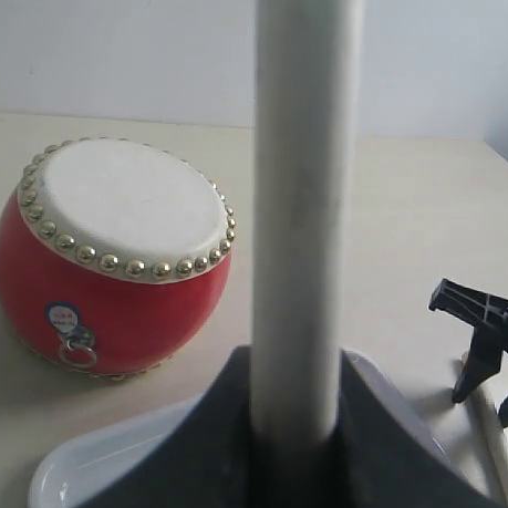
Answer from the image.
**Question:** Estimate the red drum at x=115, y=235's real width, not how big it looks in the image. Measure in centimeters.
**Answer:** 13.9

